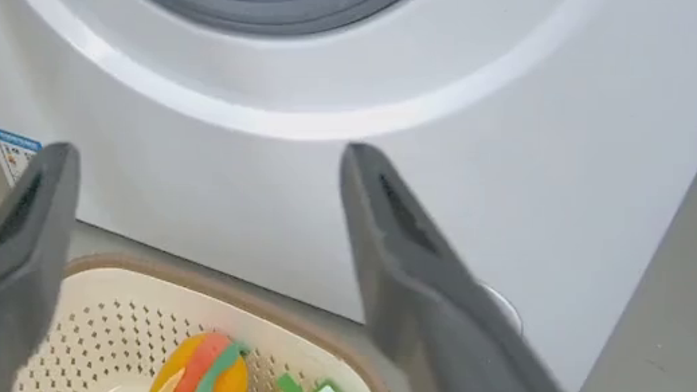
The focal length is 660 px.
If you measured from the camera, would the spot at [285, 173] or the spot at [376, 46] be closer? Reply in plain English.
Of the spot at [376, 46] and the spot at [285, 173], the one nearer the lens is the spot at [376, 46].
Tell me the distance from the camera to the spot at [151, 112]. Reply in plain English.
From the lens, the spot at [151, 112] is about 54.4 centimeters away.
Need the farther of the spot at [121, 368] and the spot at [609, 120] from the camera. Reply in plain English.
Of the two, the spot at [121, 368] and the spot at [609, 120], the farther is the spot at [121, 368].
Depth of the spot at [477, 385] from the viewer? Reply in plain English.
The camera is separated from the spot at [477, 385] by 7.7 centimeters.
